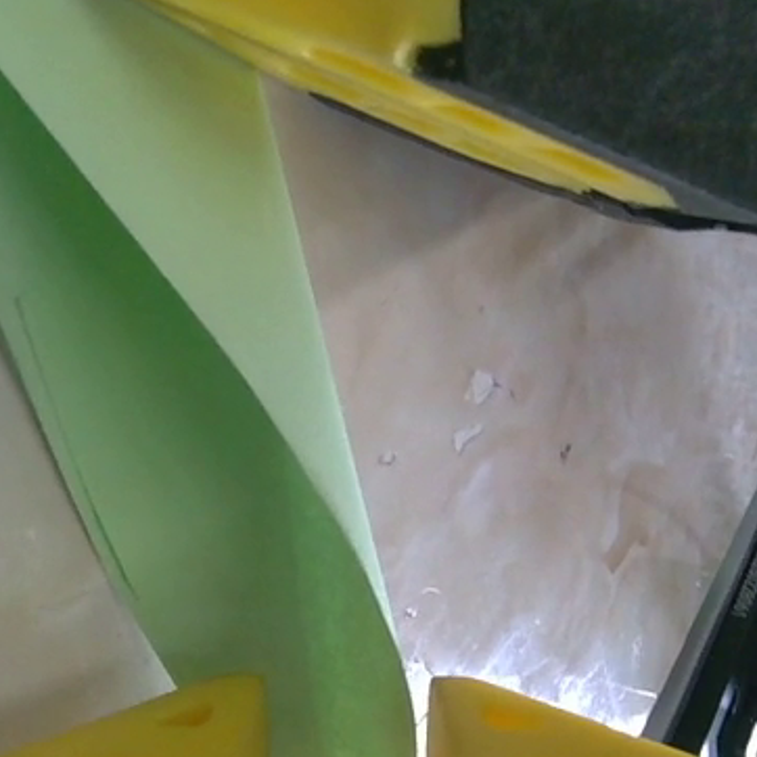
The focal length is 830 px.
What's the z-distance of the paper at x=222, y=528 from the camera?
about 93 mm

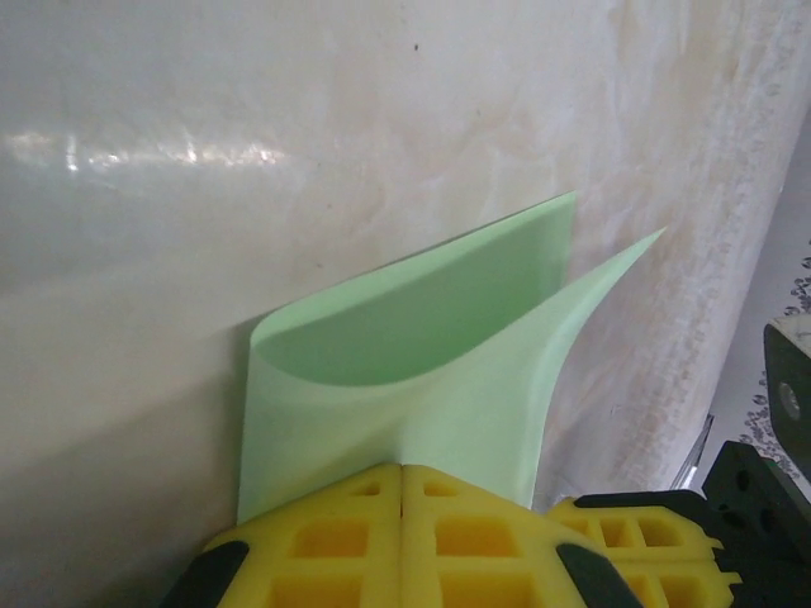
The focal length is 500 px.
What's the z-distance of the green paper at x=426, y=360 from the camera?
about 91 mm

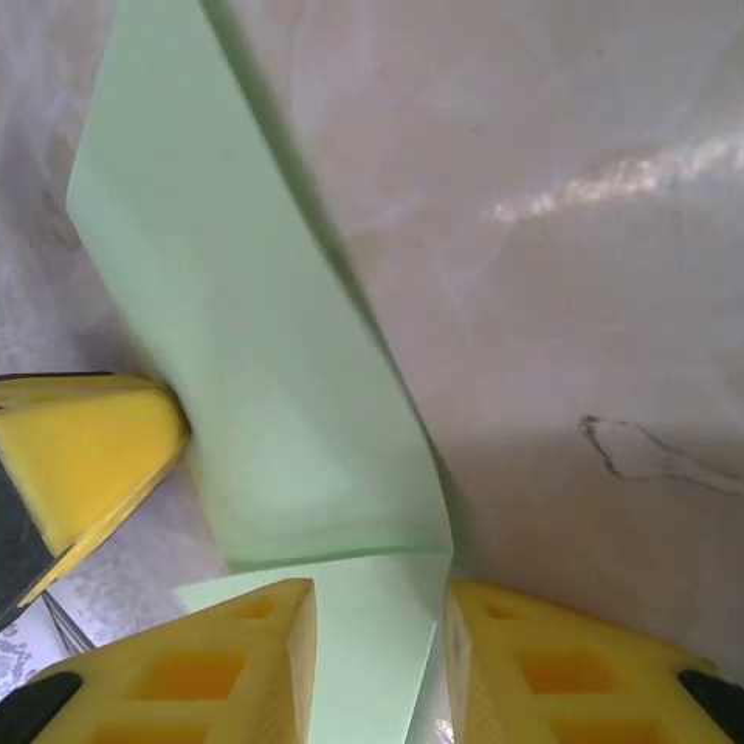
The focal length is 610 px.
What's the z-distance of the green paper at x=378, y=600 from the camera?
about 115 mm

